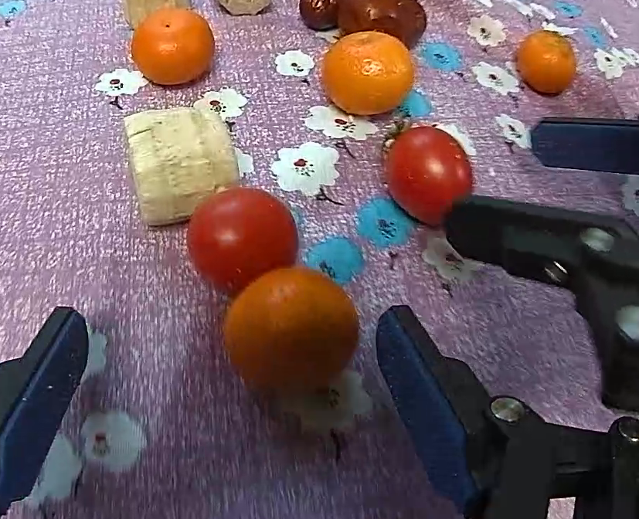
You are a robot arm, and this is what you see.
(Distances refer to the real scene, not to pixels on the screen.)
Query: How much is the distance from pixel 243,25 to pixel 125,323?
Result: Roughly 0.147 meters.
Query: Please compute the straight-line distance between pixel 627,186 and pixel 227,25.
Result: Roughly 0.211 meters.
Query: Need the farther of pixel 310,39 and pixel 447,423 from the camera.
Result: Pixel 310,39.
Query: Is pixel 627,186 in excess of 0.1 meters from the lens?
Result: Yes.
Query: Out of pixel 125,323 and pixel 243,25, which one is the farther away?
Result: Pixel 243,25.
